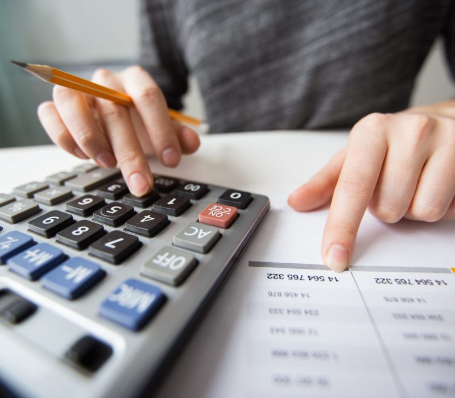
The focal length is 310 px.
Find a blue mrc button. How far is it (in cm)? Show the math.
Location: (132, 303)
Edge pixels: (99, 314), (164, 294)
Span in pixels = √((164 − 99)² + (314 − 294)²) = 68 px
Actual span ≈ 1.9 cm
Depth = focal length × actual span / span in pixels = 310 × 1.9 / 68 = 8.7 cm
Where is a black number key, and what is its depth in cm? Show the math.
Location: (115, 247)
Edge pixels: (90, 252), (140, 241)
Span in pixels = √((140 − 90)² + (252 − 241)²) = 51 px
Actual span ≈ 1.8 cm
Depth = focal length × actual span / span in pixels = 310 × 1.8 / 51 = 10.9 cm
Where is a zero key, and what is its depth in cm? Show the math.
Location: (235, 198)
Edge pixels: (218, 198), (252, 199)
Span in pixels = √((252 − 218)² + (199 − 198)²) = 34 px
Actual span ≈ 1.5 cm
Depth = focal length × actual span / span in pixels = 310 × 1.5 / 34 = 13.7 cm
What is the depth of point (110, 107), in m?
0.174
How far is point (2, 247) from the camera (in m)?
0.112
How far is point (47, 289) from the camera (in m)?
0.098
